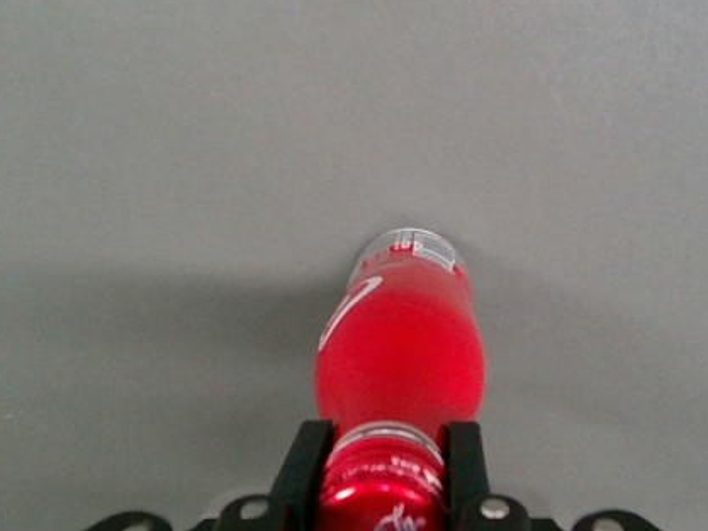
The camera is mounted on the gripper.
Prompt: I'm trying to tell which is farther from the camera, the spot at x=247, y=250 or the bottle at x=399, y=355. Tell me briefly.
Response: The spot at x=247, y=250 is deeper.

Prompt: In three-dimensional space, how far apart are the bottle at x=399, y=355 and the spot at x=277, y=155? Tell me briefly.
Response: Looks like 16.6 cm.

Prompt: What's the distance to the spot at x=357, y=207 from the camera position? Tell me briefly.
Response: It's roughly 30.3 cm from the lens.

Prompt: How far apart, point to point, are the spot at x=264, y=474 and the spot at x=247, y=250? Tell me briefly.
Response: Approximately 11.7 cm.

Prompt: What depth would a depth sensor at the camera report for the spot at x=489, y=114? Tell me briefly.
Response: It's about 28.7 cm away.

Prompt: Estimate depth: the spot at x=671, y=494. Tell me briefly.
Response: Around 32.3 cm.

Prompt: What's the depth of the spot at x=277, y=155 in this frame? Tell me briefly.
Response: The depth is 30.1 cm.

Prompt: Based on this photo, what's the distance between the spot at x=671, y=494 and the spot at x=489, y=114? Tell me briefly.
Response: 21.4 cm or so.

